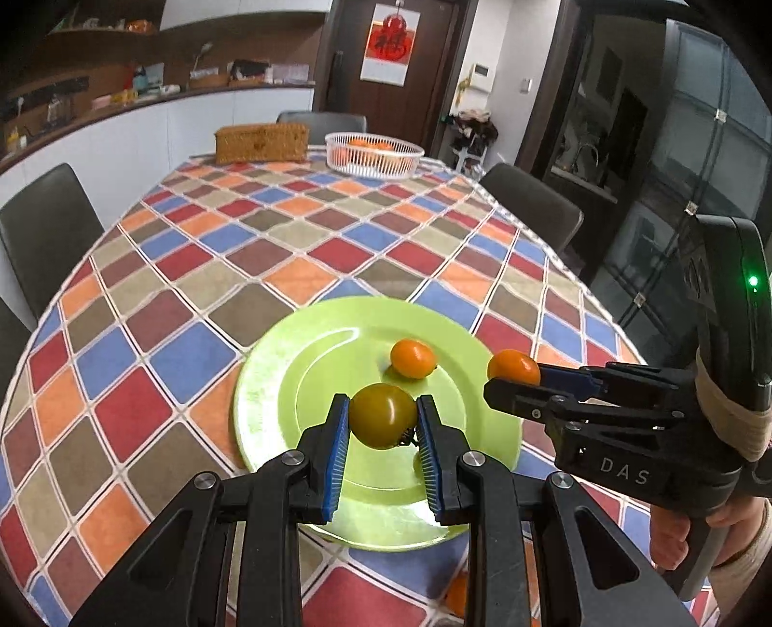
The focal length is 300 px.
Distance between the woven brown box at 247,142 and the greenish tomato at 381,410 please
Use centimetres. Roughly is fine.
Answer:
I get 78 cm.
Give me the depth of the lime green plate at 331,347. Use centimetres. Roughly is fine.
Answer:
25 cm or so.
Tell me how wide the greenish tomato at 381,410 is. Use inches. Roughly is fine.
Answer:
It's about 1 in across.
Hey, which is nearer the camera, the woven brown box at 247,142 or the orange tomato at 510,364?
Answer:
The nearer one is the orange tomato.
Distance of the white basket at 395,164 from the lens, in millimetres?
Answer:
The camera is 649 mm from the white basket at 395,164.
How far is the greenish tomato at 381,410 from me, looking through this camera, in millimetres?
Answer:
106 mm.
